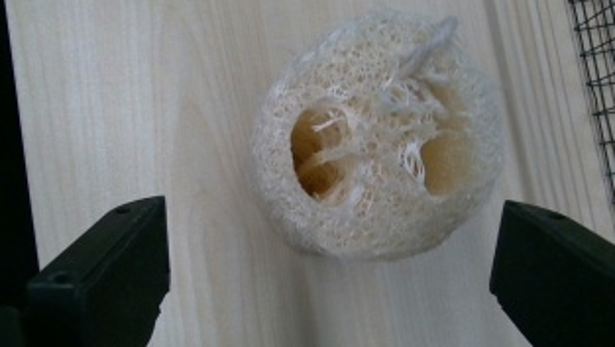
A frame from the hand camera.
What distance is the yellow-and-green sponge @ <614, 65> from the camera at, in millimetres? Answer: not in frame
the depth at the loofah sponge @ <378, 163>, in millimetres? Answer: roughly 109 mm
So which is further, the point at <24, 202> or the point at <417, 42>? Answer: the point at <24, 202>
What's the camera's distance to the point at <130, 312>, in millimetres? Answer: roughly 76 mm
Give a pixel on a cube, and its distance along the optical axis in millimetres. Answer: not visible
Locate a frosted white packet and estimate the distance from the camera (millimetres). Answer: not visible
